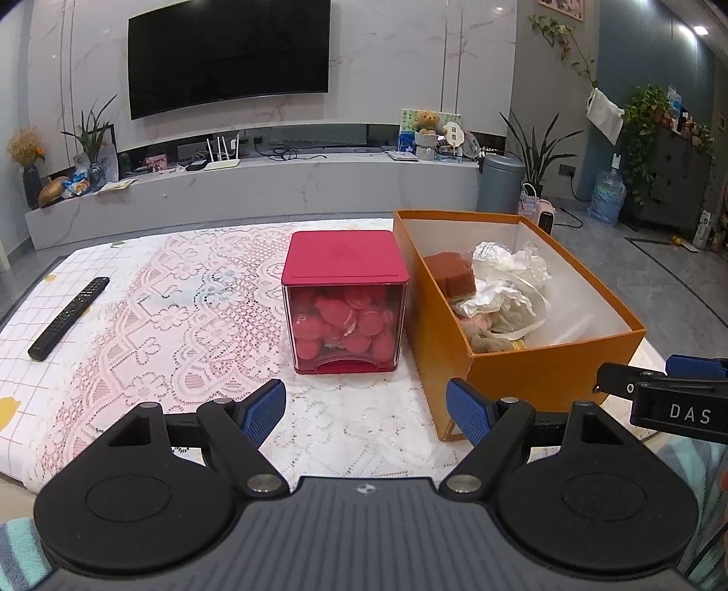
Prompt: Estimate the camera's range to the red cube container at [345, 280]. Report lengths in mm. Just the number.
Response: 295

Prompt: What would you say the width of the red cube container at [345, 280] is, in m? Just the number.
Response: 0.111

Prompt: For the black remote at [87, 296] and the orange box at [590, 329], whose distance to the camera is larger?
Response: black remote

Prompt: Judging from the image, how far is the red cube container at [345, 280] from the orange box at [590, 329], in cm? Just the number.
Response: 27.9

